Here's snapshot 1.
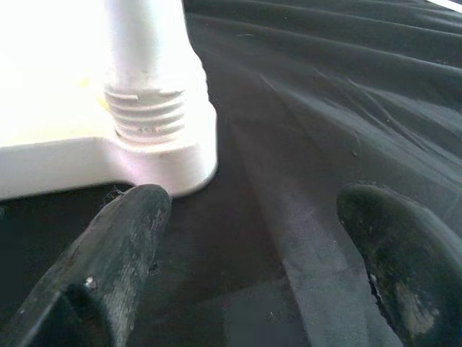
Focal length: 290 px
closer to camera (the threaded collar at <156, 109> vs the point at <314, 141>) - The threaded collar at <156, 109>
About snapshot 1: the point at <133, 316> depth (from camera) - 72 millimetres
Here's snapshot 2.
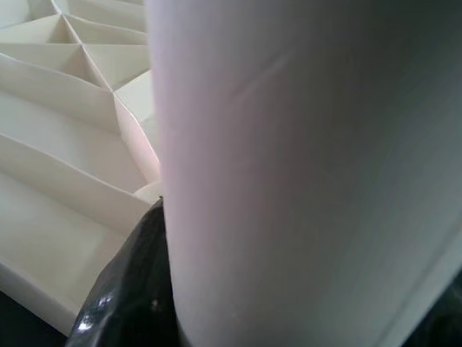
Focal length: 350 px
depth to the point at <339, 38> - 40 millimetres
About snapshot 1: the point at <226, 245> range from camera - 150 millimetres
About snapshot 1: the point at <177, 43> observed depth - 118 millimetres
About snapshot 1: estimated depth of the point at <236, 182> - 184 millimetres
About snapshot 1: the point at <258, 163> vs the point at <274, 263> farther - The point at <258, 163>
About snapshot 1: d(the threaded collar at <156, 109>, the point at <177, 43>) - 28 millimetres
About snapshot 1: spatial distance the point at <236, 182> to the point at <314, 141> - 73 millimetres
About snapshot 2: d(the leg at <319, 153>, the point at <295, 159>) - 3 millimetres
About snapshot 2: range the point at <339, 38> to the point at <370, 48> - 4 millimetres
